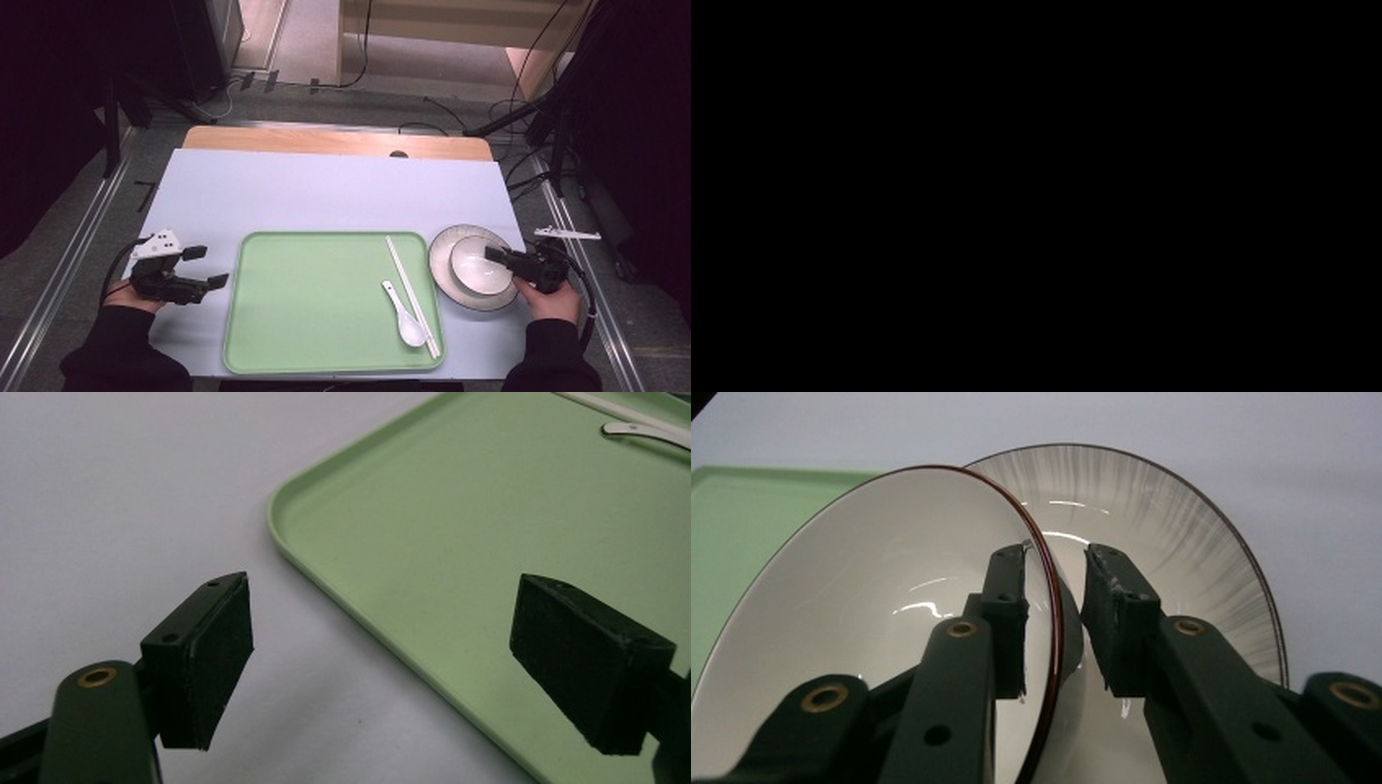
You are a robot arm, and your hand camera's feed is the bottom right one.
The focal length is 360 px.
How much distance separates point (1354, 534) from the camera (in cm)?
12.1

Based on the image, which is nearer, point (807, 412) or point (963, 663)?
point (963, 663)

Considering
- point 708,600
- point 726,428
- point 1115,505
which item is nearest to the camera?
point 1115,505

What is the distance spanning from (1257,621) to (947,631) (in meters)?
0.083

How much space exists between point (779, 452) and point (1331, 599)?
446 mm

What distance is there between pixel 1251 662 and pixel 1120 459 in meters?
0.084

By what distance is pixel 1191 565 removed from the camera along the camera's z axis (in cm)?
12.1

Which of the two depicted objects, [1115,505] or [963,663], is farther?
[1115,505]

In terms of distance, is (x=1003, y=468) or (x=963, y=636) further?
(x=1003, y=468)

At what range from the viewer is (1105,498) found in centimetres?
14.8

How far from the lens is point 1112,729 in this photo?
0.395 feet

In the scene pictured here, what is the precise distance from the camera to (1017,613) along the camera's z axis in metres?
0.078

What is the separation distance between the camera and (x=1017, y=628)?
0.079 m

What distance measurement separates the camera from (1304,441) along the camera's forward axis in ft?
0.468

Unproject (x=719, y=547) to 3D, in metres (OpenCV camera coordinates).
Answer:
(-0.271, -0.034, 0.301)

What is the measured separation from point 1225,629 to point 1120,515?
0.061 m

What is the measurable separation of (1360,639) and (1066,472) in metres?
0.118

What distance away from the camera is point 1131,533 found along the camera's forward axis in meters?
0.141

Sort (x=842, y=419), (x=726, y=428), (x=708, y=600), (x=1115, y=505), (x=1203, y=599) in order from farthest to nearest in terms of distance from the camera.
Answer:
(x=726, y=428) → (x=842, y=419) → (x=708, y=600) → (x=1115, y=505) → (x=1203, y=599)

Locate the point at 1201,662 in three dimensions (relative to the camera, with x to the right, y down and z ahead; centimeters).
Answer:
(2.9, 1.3, 6.2)

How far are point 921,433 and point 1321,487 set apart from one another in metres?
0.242

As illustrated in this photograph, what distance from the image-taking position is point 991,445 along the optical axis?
22.1 cm

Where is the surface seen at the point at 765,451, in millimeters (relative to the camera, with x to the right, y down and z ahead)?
(-282, -142, 367)
